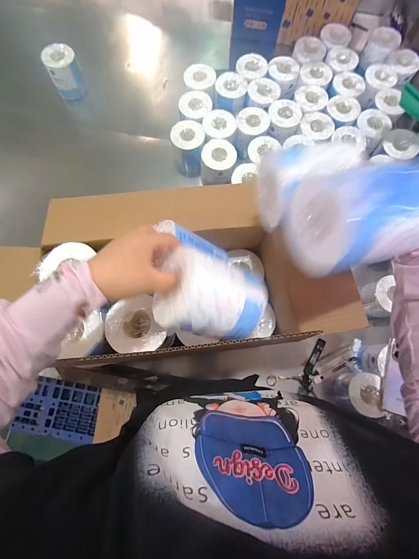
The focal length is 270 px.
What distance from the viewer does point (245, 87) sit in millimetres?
819

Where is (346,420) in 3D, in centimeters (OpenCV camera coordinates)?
(13.9, 14.3, 27.3)

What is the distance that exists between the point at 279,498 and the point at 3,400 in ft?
0.81

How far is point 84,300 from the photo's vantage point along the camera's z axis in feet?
0.86

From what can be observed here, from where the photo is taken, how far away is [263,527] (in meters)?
0.17

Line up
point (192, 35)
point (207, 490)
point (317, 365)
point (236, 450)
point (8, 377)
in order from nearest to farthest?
1. point (207, 490)
2. point (236, 450)
3. point (8, 377)
4. point (317, 365)
5. point (192, 35)

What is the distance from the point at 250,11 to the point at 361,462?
1274 mm

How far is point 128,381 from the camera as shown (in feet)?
1.85

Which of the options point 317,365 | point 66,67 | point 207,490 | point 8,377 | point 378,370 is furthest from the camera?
point 66,67

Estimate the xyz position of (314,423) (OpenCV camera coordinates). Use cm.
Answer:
(10.3, 14.2, 26.5)

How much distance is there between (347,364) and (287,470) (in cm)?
60.4

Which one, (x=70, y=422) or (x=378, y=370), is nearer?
(x=378, y=370)

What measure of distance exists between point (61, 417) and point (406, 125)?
1805 mm

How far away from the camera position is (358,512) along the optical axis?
19.3cm

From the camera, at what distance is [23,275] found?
0.46m

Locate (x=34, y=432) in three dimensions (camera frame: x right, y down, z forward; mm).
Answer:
(-799, 696, 1224)

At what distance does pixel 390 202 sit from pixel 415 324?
0.648 feet

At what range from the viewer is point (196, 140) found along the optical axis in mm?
772

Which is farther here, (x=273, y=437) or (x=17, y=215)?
(x=17, y=215)

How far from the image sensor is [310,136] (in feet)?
2.54

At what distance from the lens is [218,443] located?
0.730 feet

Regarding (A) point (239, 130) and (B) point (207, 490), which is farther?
(A) point (239, 130)

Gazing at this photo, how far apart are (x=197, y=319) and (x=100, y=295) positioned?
4.09 inches
